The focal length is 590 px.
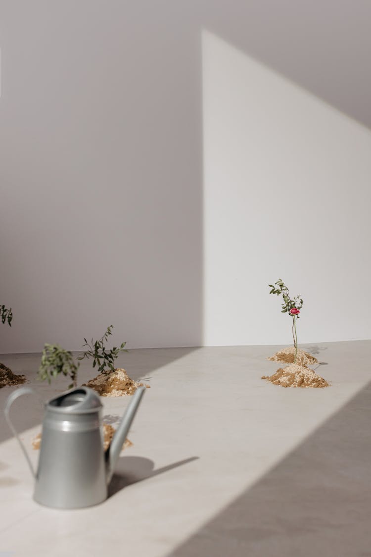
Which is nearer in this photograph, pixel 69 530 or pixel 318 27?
pixel 69 530

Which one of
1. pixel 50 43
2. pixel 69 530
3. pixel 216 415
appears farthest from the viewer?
pixel 50 43

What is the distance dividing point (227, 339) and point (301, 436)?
2.59m

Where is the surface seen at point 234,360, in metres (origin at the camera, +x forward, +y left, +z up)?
(4.39, -0.36, -0.61)

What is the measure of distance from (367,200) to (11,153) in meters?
3.18

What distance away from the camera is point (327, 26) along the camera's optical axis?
5.19m

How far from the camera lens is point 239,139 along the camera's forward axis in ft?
16.8

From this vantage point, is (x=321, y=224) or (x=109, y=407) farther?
(x=321, y=224)

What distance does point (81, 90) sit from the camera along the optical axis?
4.79 metres

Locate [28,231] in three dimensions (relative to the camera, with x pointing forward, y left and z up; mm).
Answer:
(4727, 1254, 371)

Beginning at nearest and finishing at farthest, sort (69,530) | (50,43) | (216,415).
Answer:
(69,530) → (216,415) → (50,43)

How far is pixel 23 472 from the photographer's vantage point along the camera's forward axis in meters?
2.08

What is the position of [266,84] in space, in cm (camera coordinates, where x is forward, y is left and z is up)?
(517, -71, 169)

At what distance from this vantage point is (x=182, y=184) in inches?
197

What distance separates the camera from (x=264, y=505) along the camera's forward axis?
1835mm

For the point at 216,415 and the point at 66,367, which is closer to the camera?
the point at 66,367

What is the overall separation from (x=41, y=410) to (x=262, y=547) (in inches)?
62.7

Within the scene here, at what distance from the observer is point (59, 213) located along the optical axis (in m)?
4.77

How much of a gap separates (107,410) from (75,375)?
996 millimetres

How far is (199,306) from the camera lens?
5.04 m

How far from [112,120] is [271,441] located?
3.24 meters

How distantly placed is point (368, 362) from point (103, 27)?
11.0 feet

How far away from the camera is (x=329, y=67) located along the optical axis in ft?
17.3
